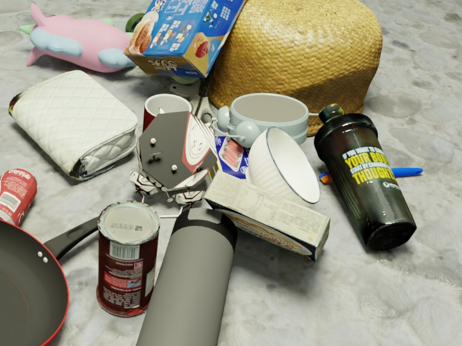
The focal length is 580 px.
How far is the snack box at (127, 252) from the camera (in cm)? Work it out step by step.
Edges: (128, 201), (127, 316)
True size across the line of sight ≈ 13.3 cm
Size in the image = √((128 − 127)² + (316 − 201)²) = 115 px
Depth = focal length × true size / size in the image = 580 × 13.3 / 115 = 67.1 cm
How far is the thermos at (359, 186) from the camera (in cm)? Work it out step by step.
Edges: (330, 104), (392, 248)
True size across the line of sight ≈ 22.9 cm
Size in the image = √((392 − 330)² + (248 − 104)²) = 157 px
Depth = focal length × true size / size in the image = 580 × 22.9 / 157 = 84.6 cm
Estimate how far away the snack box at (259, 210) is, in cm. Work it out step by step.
Edges: (207, 189), (326, 240)
True size across the line of sight ≈ 16.4 cm
Size in the image = √((326 − 207)² + (240 − 189)²) = 129 px
Depth = focal length × true size / size in the image = 580 × 16.4 / 129 = 73.7 cm
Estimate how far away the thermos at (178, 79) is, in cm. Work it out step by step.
Edges: (130, 16), (188, 85)
True size across the line of sight ≈ 17.5 cm
Size in the image = √((188 − 130)² + (85 − 16)²) = 90 px
Depth = focal length × true size / size in the image = 580 × 17.5 / 90 = 112.8 cm
